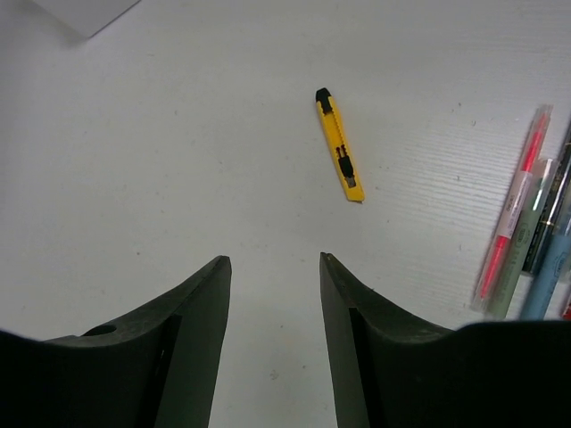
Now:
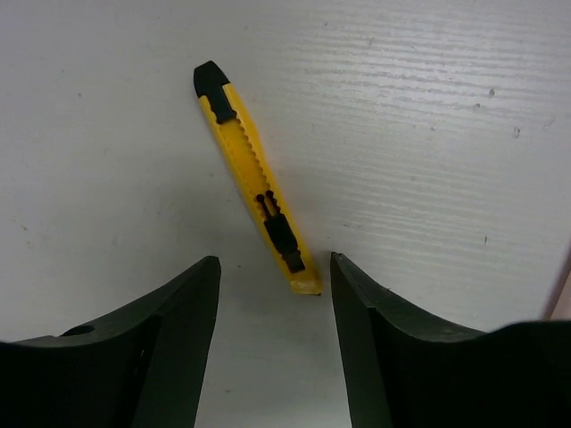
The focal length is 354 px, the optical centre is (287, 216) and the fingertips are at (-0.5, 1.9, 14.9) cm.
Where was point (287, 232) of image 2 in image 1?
[349, 165]
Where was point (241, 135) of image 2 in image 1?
[334, 121]
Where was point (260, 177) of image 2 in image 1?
[340, 140]
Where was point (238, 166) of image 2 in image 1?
[331, 136]
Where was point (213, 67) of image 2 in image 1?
[325, 90]
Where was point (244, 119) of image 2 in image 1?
[335, 112]
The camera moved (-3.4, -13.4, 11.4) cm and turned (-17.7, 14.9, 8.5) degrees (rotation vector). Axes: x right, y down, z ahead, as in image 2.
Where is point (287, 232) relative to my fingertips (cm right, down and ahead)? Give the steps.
In image 1: (349, 165)
Lens distortion: small
Without the rotation = (349, 165) rotated by (17.7, -14.9, -8.5) degrees = (240, 42)
Parallax in y = 42 − 232 = -190 px
Pixels from centre = 42 − 216 = -174 px
Depth = (focal length × move down − pixels from centre × move ahead) / parallax = (354 × (-13.4) − (-174) × 11.4) / (-190) = (-4743.6 − (-1983.6)) / (-190) = -2760 / (-190) = 14.5 cm
Right of the camera = (x − centre x) × depth / focal length = (287 − 287) × 14.5 / 354 = 0.0 cm
Down from the camera = (y − centre y) × depth / focal length = (232 − 216) × 14.5 / 354 = 0.7 cm
From the fingertips = (right, down, depth) − fingertips = (0.0, 0.7, 14.5) − (-0.5, 1.9, 14.9) = (0.5, -1.2, -0.4) cm
Would closing now pinch that exact spot? maybe
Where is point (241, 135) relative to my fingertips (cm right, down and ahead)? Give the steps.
In image 1: (334, 121)
Lens distortion: small
Without the rotation = (334, 121) rotated by (17.7, -14.9, -8.5) degrees = (215, -12)
Parallax in y = -12 − 135 = -147 px
Pixels from centre = -12 − 216 = -228 px
Depth = (focal length × move down − pixels from centre × move ahead) / parallax = (354 × (-13.4) − (-228) × 11.4) / (-147) = (-4743.6 − (-2599.2)) / (-147) = -2144.4 / (-147) = 14.6 cm
Right of the camera = (x − centre x) × depth / focal length = (241 − 287) × 14.6 / 354 = -1.9 cm
Down from the camera = (y − centre y) × depth / focal length = (135 − 216) × 14.6 / 354 = -3.3 cm
From the fingertips = (right, down, depth) − fingertips = (-1.9, -3.3, 14.6) − (-0.5, 1.9, 14.9) = (-1.4, -5.2, -0.3) cm
Would closing now pinch that exact spot? no
